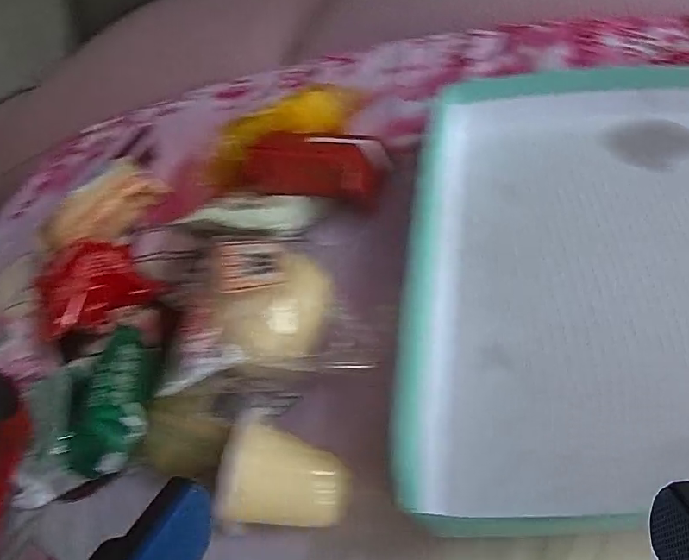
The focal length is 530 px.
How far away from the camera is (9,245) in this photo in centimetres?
43.2

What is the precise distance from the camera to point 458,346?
207 mm

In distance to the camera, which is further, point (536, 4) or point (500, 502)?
point (536, 4)

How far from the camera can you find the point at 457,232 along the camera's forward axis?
0.245 m

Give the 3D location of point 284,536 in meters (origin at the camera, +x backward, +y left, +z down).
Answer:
(-0.185, 0.025, 0.096)

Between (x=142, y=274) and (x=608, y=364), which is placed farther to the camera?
(x=142, y=274)

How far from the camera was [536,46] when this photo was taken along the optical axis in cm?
34.6

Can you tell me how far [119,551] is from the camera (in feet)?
0.258

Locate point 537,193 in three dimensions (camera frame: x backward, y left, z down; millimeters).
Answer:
(-246, -93, -44)

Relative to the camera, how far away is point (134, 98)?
2.002 ft

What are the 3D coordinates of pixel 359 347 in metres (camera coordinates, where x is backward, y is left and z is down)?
(-0.209, -0.006, 0.027)

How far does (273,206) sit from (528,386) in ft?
0.503

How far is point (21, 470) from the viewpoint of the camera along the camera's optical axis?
230mm

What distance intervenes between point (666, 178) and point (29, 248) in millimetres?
472

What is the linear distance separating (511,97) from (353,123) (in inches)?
3.93

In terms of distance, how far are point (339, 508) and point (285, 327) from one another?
0.071 m

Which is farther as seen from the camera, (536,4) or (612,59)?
(536,4)

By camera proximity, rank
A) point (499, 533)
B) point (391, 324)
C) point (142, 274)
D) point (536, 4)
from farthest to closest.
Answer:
point (536, 4) → point (142, 274) → point (391, 324) → point (499, 533)

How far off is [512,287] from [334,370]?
0.084m

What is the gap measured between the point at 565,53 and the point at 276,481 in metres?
0.329

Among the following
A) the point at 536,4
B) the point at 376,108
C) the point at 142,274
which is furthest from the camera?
the point at 536,4

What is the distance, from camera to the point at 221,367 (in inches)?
7.66

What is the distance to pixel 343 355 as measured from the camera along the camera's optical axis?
0.208 metres
